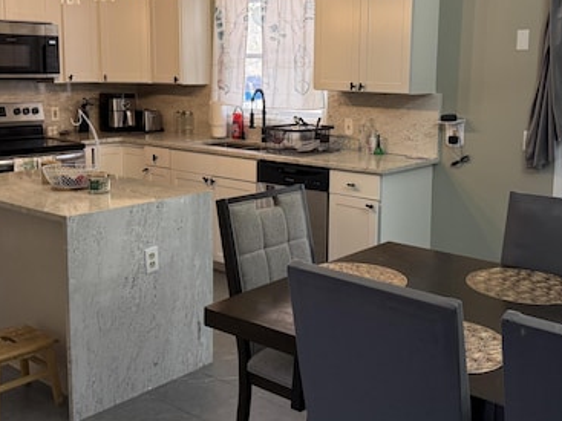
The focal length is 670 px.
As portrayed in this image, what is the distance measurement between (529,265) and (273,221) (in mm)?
1050

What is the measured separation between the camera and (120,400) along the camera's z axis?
10.4ft

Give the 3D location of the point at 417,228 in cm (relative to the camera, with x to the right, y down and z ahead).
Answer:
(89, 12, 436)

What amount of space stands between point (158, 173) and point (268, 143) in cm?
95

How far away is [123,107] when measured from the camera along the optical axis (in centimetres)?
597

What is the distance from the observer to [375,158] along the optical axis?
4398mm

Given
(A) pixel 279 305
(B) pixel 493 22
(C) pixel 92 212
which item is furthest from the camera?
(B) pixel 493 22

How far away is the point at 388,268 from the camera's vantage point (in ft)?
8.23

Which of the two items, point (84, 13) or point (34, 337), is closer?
point (34, 337)

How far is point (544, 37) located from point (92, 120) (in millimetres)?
3872

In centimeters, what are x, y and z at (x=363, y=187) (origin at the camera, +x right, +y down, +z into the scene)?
(49, -14, 401)

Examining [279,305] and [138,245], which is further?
[138,245]

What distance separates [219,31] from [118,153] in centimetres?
130

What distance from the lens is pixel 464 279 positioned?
2.43m

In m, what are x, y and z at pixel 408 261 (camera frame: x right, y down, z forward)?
(0.50, 0.19, 2.62)

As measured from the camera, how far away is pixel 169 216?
10.5 feet

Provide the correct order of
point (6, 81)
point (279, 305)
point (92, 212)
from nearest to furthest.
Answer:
point (279, 305), point (92, 212), point (6, 81)

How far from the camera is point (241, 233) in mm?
2584

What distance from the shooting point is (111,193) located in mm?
3231

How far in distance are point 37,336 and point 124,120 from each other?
127 inches

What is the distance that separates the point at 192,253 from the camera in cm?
336

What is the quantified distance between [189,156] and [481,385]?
3.70 metres

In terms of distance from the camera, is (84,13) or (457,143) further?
(84,13)
